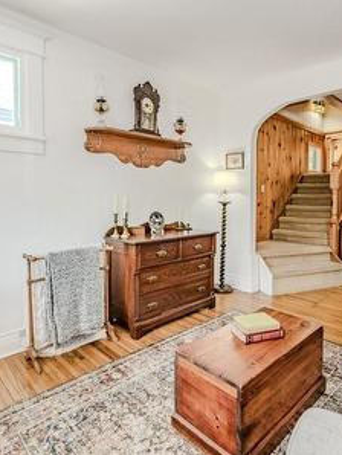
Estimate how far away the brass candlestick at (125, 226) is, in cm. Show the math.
Edge pixels: (123, 211), (126, 238)
Real span: about 27.0 cm
Span in pixels = sqrt((126 - 123)^2 + (238 - 211)^2) = 27 px
Focal length: about 310 px
Depth = focal length * real span / span in pixels = 310 * 27.0 / 27 = 310.0 cm
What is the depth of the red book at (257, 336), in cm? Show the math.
Edge pixels: (232, 333), (284, 333)
Real span: about 29.2 cm
Span in pixels = 284 - 232 = 52 px
Depth = focal length * real span / span in pixels = 310 * 29.2 / 52 = 174.1 cm
